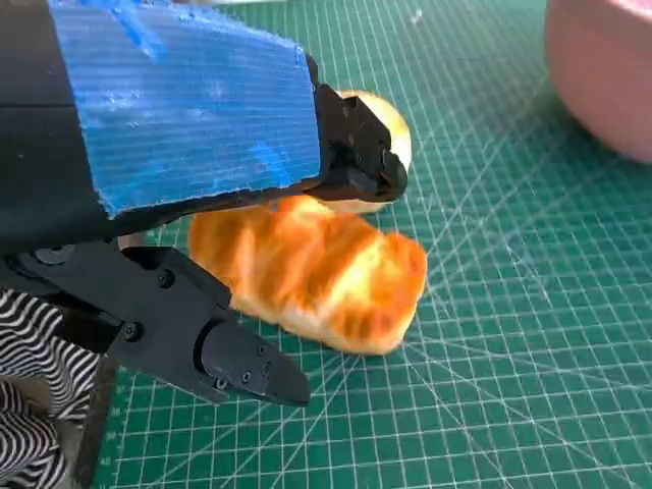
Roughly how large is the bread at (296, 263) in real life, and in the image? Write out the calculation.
True size ≈ 10.3 cm
Opposite edges: (191, 222), (414, 309)
Apparent size = √((414 - 191)² + (309 - 222)²) = 239 px
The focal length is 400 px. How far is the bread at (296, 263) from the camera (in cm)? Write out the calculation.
Distance = focal length × true size / apparent size = 400 × 10.3 / 239 = 17.2 cm
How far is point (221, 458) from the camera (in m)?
0.162
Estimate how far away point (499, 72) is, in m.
0.311
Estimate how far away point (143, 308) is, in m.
0.078
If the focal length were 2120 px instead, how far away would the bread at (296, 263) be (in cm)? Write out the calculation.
Distance = focal length × true size / apparent size = 2120 × 10.3 / 239 = 91.4 cm
